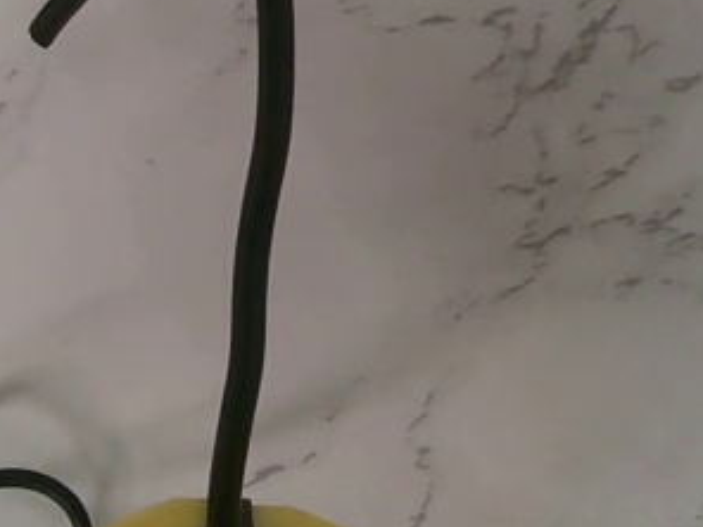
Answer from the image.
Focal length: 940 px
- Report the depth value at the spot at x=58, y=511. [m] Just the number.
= 0.150
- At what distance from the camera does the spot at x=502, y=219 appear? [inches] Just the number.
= 5.1
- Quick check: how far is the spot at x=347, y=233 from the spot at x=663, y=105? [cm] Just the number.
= 4.4
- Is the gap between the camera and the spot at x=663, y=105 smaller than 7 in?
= yep
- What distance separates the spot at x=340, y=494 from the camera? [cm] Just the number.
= 13.8
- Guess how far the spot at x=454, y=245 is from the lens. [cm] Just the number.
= 13.1
